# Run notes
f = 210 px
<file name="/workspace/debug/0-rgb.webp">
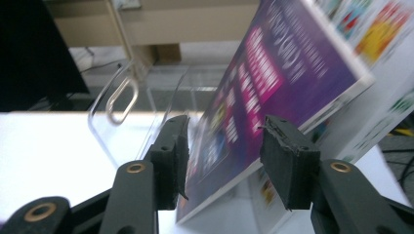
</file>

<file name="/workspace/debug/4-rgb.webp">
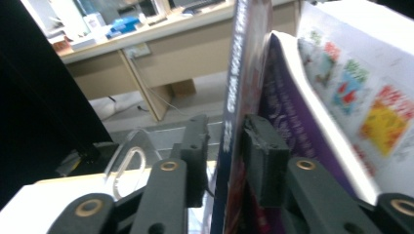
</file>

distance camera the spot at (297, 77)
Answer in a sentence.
Relative to the camera, the spot at (297, 77) sits at a depth of 0.140 m.
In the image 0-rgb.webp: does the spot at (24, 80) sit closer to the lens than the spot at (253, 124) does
no
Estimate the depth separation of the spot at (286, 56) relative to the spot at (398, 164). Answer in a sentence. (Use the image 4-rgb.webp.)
The depth of the spot at (286, 56) minus the depth of the spot at (398, 164) comes out to 0.069 m.
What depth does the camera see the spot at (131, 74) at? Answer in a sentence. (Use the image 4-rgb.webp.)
Along the camera's viewing axis, the spot at (131, 74) is 1.580 m out.
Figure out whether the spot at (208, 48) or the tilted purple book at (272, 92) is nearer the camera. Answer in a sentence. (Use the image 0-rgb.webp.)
Looking at the tilted purple book at (272, 92) and the spot at (208, 48), what sits nearer the lens is the tilted purple book at (272, 92).
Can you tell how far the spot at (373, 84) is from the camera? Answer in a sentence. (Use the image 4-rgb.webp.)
The spot at (373, 84) sits 0.104 m from the camera.
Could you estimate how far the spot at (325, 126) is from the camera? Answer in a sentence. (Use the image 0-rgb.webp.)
The z-distance from the camera to the spot at (325, 126) is 0.156 m.
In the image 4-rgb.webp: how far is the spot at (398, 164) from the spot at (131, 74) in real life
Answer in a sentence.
The Euclidean distance from the spot at (131, 74) to the spot at (398, 164) measures 1.659 m.
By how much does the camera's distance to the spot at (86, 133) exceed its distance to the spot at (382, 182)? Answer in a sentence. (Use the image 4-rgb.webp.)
Taking the spot at (382, 182) as the reference, the spot at (86, 133) is farther away by 1.419 m.
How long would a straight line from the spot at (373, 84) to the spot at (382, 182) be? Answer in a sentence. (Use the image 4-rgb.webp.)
The 3D distance between the spot at (373, 84) and the spot at (382, 182) comes to 0.047 m.
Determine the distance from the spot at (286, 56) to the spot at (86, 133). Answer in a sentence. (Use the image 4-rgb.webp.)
The segment joining the spot at (286, 56) and the spot at (86, 133) has a length of 1.652 m.
